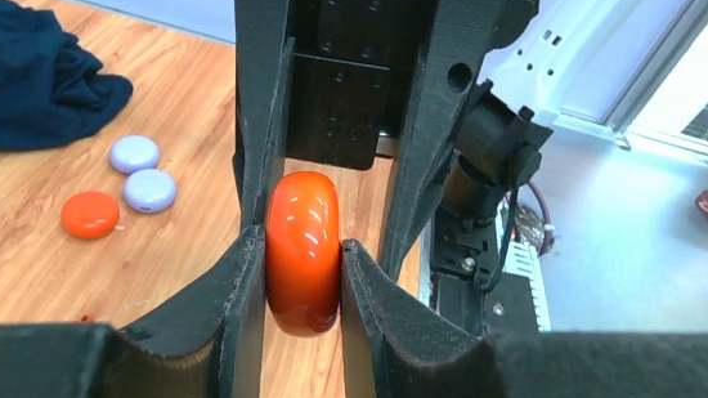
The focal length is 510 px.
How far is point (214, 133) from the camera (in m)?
0.591
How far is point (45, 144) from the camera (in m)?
0.510
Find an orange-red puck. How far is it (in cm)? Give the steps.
Position in the image: (89, 214)
Edges: (61, 215), (119, 215)
Apparent size = 119 − 61 = 58 px
Actual size ≈ 4.8 cm
Distance from the camera = focal length × actual size / apparent size = 510 × 4.8 / 58 = 42.2 cm
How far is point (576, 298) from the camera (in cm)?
50.8
